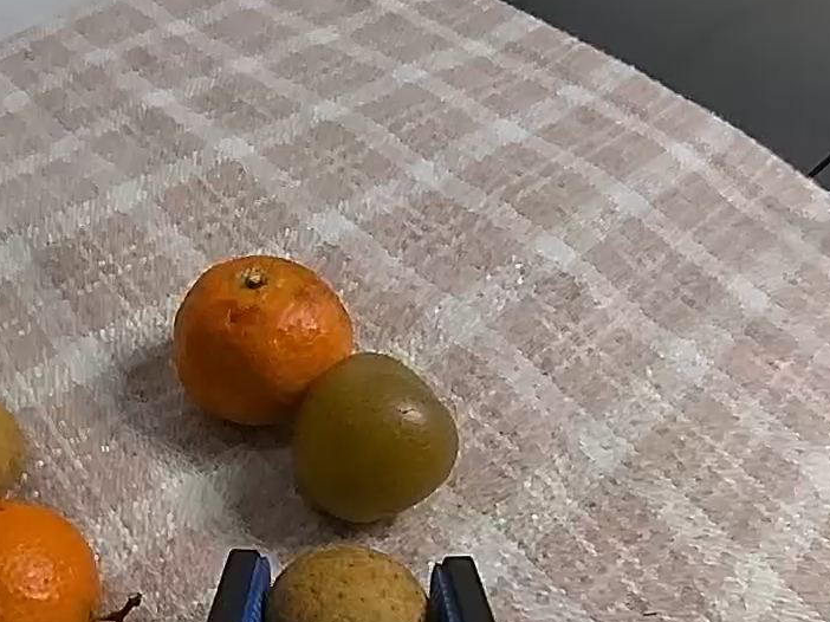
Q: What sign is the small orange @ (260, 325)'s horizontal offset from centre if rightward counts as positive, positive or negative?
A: negative
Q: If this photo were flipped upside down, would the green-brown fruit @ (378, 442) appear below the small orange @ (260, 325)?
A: no
